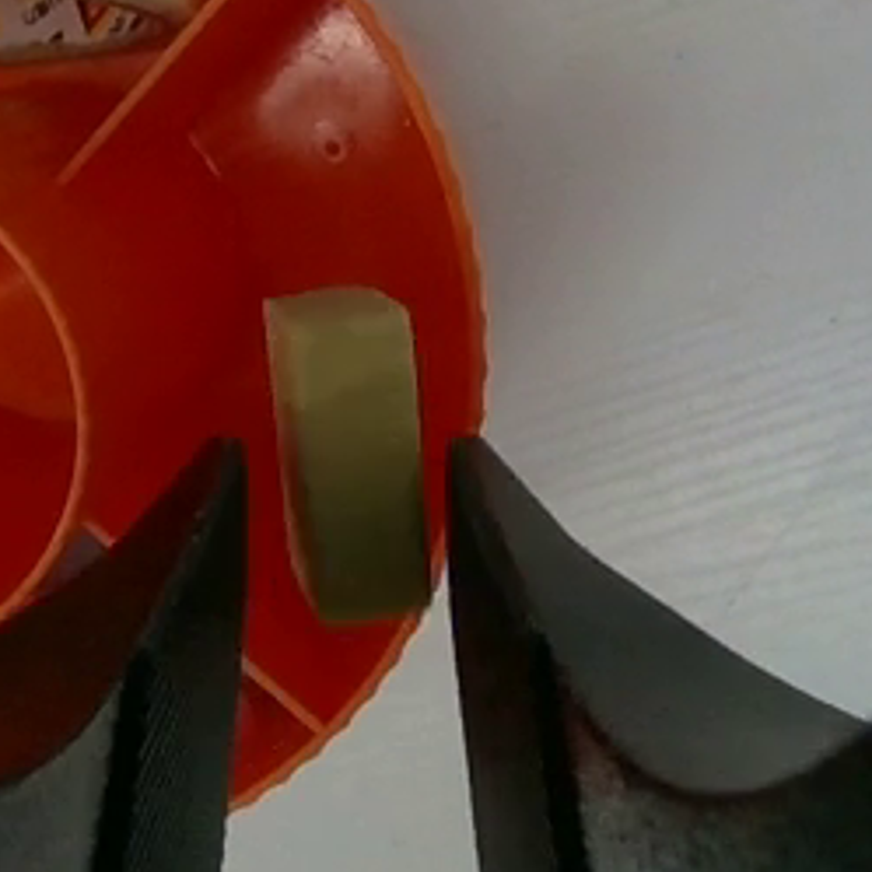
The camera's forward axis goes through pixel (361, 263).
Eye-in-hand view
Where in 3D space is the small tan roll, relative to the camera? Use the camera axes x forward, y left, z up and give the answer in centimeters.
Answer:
(14.1, 0.1, -1.2)
